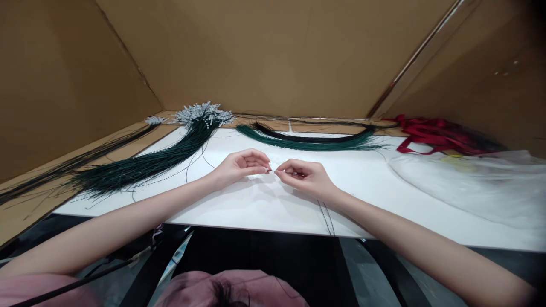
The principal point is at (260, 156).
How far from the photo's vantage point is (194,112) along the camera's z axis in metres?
0.504

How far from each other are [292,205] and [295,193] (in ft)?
0.116

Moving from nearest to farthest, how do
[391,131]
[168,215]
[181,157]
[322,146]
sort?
[168,215], [181,157], [322,146], [391,131]

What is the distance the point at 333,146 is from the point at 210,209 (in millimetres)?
402

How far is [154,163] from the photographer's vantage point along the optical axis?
30.3 cm

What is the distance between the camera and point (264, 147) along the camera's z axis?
40.8cm

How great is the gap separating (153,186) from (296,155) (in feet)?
1.168

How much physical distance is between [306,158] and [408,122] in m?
0.524

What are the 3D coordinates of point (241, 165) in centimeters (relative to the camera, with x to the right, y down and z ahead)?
(-3.8, 2.4, 27.1)

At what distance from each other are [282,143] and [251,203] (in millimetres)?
251

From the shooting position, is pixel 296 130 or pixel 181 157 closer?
pixel 181 157

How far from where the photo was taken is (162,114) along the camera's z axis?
621 millimetres

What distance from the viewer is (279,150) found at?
1.291 feet

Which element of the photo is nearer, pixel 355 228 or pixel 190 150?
pixel 355 228

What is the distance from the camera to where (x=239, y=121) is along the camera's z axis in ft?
1.792

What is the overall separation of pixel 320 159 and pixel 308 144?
8.5 centimetres

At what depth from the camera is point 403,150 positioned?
1.353ft

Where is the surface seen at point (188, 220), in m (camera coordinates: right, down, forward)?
(-0.123, 0.145, 0.228)

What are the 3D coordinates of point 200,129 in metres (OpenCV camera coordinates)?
(-0.201, -0.121, 0.449)

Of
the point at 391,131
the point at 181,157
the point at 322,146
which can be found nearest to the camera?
the point at 181,157

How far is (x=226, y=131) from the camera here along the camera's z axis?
498mm

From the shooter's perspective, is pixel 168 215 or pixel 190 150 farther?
pixel 190 150

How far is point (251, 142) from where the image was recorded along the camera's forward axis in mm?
428
